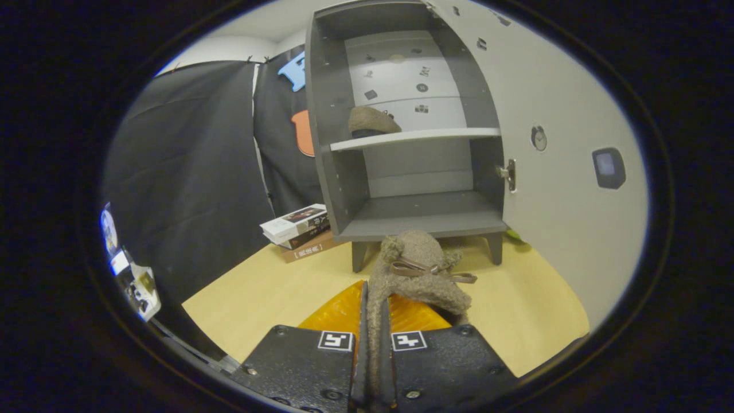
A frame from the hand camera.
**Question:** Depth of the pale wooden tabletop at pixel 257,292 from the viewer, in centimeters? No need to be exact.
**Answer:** 35 centimeters.

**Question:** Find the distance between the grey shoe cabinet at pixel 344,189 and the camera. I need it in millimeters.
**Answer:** 387 millimeters.

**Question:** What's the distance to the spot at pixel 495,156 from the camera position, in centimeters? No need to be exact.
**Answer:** 30 centimeters.

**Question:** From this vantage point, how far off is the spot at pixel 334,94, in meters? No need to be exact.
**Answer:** 0.37 meters.

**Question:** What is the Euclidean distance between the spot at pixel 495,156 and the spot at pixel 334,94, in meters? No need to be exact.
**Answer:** 0.40 meters.

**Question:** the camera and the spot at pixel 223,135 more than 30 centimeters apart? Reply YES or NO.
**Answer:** YES.

